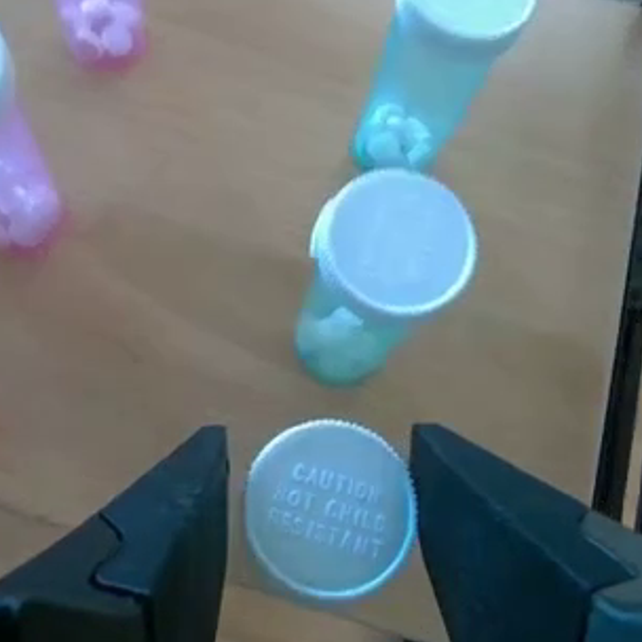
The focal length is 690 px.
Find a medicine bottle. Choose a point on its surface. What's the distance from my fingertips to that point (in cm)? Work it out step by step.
Where the fingertips would meet: at (332, 451), depth ~ 10.9 cm
Medicine bottle: at (328, 507), depth ~ 9.9 cm
Forward = object depth - fingertip depth = 9.9 - 10.9 = -1.0 cm
Right of the fingertips ~ -0.2 cm
Down from the fingertips ~ 0.6 cm
Distance = sqrt(forward**2 + right**2 + down**2) = sqrt((-1.0)**2 + (-0.2)**2 + 0.6**2) = 1.2 cm
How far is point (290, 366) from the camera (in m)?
0.17
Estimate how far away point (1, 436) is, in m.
0.16
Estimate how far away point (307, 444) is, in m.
0.10
